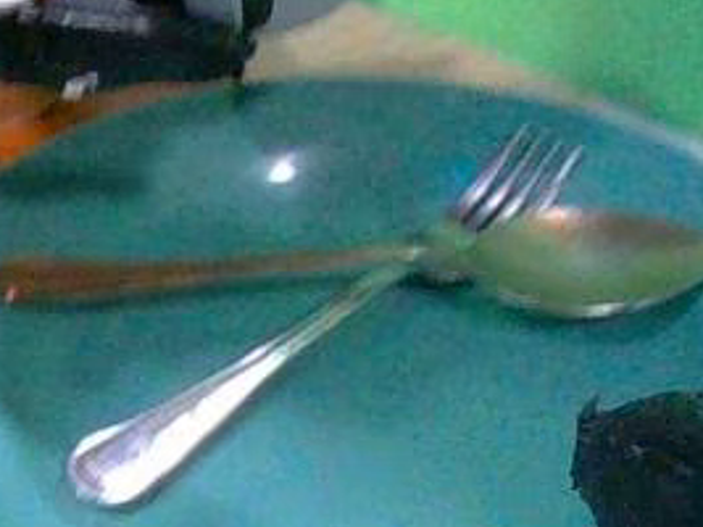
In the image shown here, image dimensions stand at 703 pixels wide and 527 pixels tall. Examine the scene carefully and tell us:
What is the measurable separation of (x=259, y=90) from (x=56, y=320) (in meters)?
0.112

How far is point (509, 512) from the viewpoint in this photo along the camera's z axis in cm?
22.8

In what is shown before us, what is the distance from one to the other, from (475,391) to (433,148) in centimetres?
9.5

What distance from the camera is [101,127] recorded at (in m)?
0.307

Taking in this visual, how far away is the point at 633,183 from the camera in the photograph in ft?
1.029

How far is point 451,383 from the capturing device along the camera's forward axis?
0.263 meters

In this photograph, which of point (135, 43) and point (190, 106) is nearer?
point (135, 43)

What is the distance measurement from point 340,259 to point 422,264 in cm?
2.2

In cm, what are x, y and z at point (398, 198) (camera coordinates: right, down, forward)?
(1.3, -1.8, 32.1)

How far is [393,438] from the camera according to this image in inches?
9.70

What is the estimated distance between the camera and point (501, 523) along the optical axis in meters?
0.225

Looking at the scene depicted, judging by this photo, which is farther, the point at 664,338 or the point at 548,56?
the point at 548,56

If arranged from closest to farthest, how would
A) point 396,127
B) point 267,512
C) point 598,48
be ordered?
point 267,512, point 396,127, point 598,48

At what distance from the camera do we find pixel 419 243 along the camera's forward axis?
0.998 ft

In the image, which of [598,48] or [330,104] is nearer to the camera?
[330,104]

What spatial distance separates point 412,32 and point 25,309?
0.256 metres

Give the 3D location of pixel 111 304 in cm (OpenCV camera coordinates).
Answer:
(-6.2, 1.1, 26.8)

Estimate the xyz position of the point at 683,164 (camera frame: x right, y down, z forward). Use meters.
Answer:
(0.089, -0.026, 0.312)

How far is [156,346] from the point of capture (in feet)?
0.855

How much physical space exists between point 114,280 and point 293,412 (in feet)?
0.196

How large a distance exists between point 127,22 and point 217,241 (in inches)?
2.83

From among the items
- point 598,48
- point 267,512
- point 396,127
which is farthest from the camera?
point 598,48

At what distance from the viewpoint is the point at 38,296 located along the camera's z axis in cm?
25.7
